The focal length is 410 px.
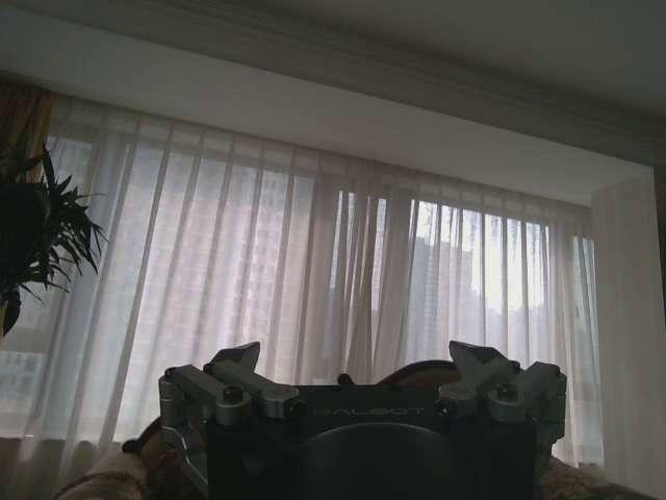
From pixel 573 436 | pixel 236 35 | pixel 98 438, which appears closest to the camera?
pixel 236 35

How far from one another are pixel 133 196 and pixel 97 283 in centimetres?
53.6

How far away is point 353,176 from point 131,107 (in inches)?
54.42

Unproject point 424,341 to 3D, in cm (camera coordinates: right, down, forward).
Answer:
(58.2, 56.9, 268.0)

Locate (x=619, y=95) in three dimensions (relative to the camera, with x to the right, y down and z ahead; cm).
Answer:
(143.2, -79.8, 204.8)

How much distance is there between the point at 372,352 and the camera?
2.559 meters

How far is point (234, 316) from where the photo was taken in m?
2.391

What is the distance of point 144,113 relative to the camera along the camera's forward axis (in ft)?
8.025

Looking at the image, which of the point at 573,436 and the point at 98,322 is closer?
the point at 98,322

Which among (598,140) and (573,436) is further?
(573,436)

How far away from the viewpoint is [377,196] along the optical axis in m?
2.785

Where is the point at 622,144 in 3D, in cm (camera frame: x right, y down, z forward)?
(154.9, -59.0, 219.0)

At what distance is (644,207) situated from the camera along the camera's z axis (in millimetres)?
2244

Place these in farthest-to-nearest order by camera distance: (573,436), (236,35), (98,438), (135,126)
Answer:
(573,436), (135,126), (98,438), (236,35)

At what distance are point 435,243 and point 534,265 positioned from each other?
0.802 meters

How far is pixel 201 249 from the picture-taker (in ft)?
7.914

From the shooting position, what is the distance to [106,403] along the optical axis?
2140 millimetres

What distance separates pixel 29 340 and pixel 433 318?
91.75 inches

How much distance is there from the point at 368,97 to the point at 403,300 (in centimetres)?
134.1

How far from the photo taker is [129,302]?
7.417ft

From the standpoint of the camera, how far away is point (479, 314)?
9.244ft

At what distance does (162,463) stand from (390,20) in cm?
194.2

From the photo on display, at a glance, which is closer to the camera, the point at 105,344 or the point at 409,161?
the point at 105,344
